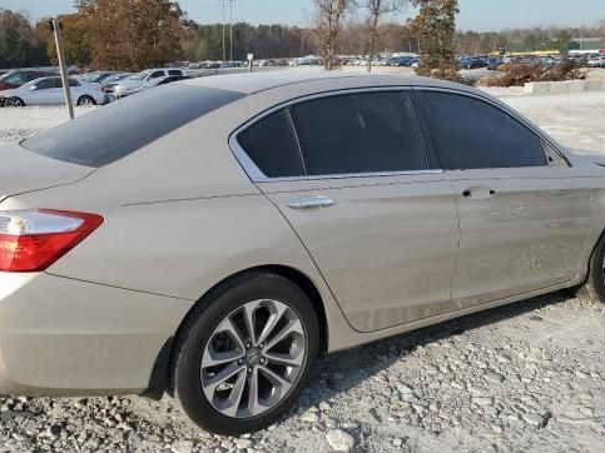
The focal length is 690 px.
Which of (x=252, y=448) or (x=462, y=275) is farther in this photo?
(x=462, y=275)

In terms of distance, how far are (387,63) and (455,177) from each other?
2832 inches

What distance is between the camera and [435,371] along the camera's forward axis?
3.89m

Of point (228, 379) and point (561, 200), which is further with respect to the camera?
point (561, 200)

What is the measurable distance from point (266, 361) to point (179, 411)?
449mm

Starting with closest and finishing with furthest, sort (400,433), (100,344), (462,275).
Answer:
(100,344)
(400,433)
(462,275)

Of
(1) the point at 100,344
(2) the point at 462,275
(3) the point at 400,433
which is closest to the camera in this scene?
(1) the point at 100,344

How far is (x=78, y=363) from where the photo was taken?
9.05 feet

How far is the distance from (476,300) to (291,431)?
1416 millimetres

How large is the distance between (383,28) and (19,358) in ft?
136

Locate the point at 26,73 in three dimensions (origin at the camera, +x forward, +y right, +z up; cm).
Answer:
(3181, -1271, 708)

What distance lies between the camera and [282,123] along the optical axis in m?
3.35

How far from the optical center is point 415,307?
373cm

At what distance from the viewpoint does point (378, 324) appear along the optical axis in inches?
142

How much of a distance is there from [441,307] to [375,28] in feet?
121

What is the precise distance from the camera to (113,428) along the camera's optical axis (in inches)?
127

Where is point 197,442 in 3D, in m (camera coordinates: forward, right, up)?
(3.14, -0.48, -0.98)

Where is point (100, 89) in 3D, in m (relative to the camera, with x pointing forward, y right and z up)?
(27.83, -8.12, 5.52)

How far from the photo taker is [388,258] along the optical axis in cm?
351

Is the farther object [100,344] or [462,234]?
[462,234]

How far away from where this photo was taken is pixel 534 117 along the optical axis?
19.6m

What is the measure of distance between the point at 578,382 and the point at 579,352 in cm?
42

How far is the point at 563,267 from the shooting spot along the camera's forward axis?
4.50 m
